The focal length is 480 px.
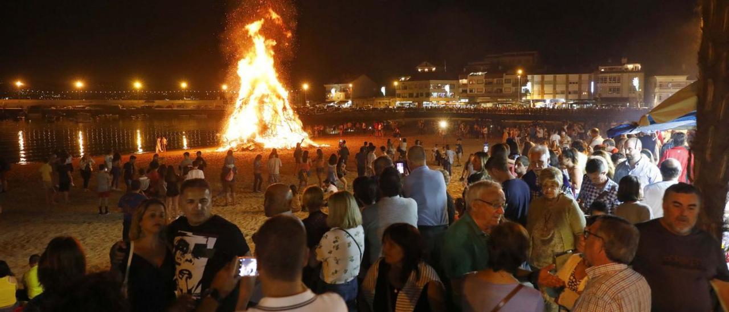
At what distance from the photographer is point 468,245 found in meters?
3.57

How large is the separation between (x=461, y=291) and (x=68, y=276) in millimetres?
2538

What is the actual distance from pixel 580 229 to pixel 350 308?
7.35 ft

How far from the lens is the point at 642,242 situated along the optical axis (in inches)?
138

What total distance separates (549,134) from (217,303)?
127 feet

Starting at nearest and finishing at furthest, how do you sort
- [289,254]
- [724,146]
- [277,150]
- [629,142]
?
1. [289,254]
2. [724,146]
3. [629,142]
4. [277,150]

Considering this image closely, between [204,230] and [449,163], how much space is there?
54.9ft

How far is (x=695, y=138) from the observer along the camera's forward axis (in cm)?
388

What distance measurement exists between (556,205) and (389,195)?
5.28 feet

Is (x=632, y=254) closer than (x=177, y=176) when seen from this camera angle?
Yes

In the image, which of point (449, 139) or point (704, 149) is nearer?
point (704, 149)

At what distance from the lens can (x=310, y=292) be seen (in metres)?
2.25

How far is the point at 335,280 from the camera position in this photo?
158 inches

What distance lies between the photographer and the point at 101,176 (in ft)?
43.0

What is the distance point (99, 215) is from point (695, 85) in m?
14.0

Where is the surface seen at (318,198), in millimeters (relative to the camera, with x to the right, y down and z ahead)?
(-447, 414, 4645)

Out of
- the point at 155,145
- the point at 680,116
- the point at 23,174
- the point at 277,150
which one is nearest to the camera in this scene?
the point at 680,116

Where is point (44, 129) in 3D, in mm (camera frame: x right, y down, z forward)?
(-41209, -3407, 61281)

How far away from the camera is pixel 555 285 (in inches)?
134

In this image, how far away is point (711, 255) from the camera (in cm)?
336

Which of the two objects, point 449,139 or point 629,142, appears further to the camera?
point 449,139

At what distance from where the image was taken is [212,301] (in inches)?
119

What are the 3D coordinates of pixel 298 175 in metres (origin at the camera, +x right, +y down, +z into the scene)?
(-2.43, 0.70, 17.58)
